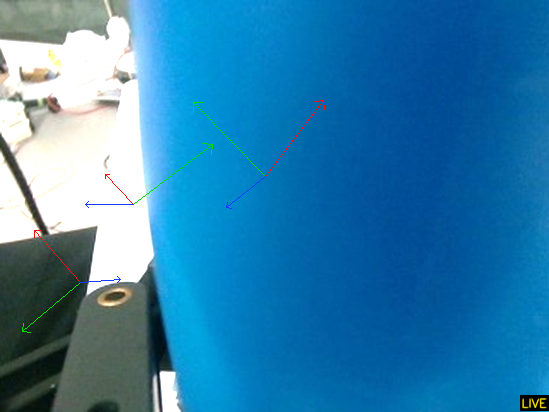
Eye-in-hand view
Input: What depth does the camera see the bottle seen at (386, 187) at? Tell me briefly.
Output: About 1.7in.
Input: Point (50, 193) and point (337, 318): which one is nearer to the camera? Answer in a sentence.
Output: Point (337, 318) is the nearer one.
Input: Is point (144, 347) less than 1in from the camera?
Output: no
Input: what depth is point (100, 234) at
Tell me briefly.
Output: Looks like 11.3in.
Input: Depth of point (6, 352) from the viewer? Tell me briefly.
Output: Looks like 12.6in.
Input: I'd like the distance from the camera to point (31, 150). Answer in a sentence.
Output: It's about 77.0in away.
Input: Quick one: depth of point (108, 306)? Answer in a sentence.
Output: The camera is 3.2in from point (108, 306).
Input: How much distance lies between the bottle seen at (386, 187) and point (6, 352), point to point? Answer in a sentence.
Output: I'd say 15.3in.
